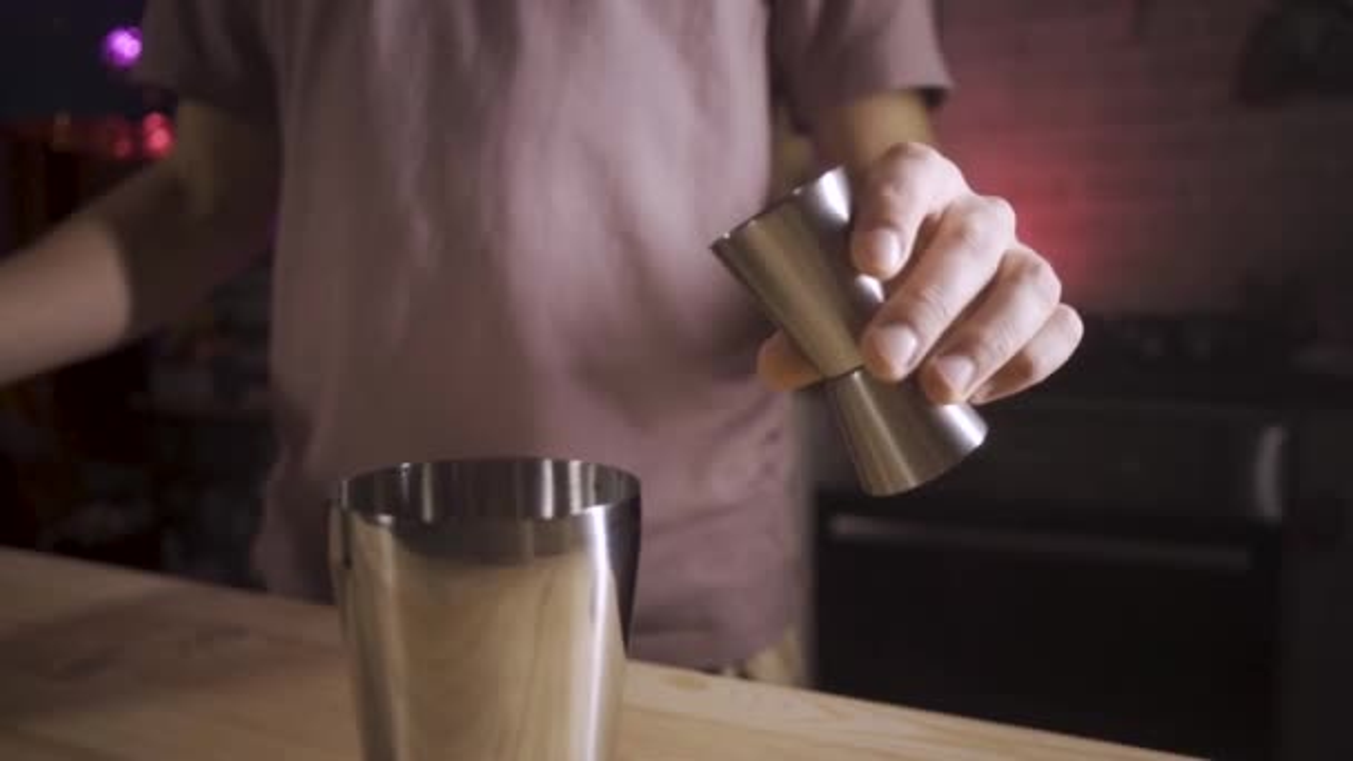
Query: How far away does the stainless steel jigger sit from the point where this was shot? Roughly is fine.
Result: roughly 56 cm
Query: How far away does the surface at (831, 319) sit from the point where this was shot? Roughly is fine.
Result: roughly 55 cm
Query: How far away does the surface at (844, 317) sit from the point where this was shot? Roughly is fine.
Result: roughly 55 cm
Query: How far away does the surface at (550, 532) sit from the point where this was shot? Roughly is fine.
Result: roughly 50 cm
